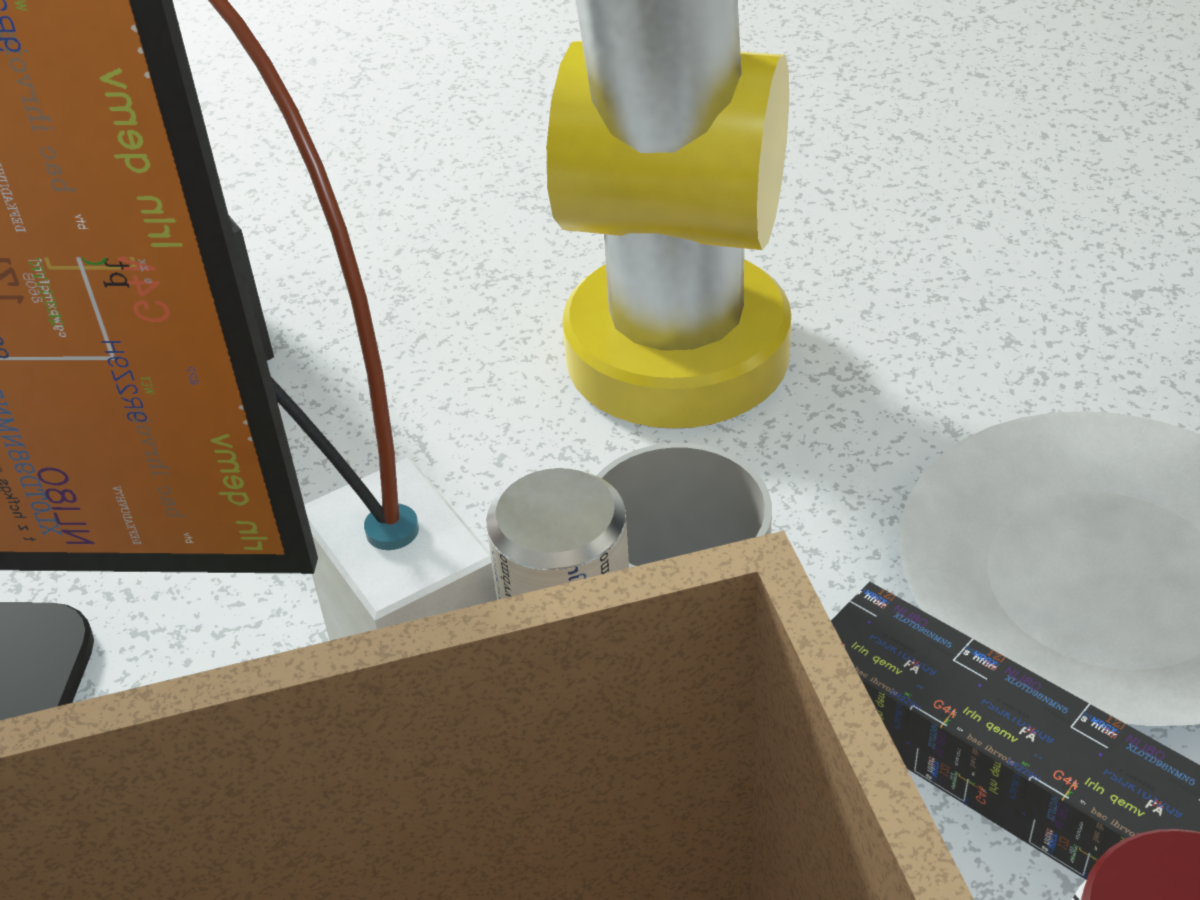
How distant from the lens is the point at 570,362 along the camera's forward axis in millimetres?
832

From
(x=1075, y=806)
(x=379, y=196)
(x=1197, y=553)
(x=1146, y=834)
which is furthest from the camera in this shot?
(x=379, y=196)

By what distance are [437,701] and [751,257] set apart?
53.3cm

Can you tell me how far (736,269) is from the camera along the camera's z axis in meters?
0.794

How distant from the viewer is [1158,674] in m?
0.673

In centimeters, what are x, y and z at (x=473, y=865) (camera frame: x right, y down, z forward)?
(-4.1, 13.3, 49.9)

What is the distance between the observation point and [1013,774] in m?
0.603

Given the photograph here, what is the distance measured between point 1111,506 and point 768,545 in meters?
0.361

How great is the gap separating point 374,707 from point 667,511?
0.292 meters

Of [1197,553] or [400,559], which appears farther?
[1197,553]

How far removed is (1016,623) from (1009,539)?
52 millimetres

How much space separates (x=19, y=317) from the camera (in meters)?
0.501

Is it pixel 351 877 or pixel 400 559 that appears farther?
pixel 400 559

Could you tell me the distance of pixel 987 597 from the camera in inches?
27.98

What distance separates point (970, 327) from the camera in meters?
0.863

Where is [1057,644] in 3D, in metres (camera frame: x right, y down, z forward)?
(0.203, 0.086, 0.691)

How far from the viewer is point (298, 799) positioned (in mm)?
453

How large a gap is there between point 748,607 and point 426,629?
0.093 metres

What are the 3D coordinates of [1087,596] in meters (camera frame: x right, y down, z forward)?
(0.223, 0.067, 0.710)

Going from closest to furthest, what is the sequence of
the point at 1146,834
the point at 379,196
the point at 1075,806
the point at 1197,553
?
the point at 1146,834 → the point at 1075,806 → the point at 1197,553 → the point at 379,196

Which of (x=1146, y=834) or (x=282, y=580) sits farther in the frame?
(x=282, y=580)

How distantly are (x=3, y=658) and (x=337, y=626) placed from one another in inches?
6.47

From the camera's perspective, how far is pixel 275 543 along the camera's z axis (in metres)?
0.567
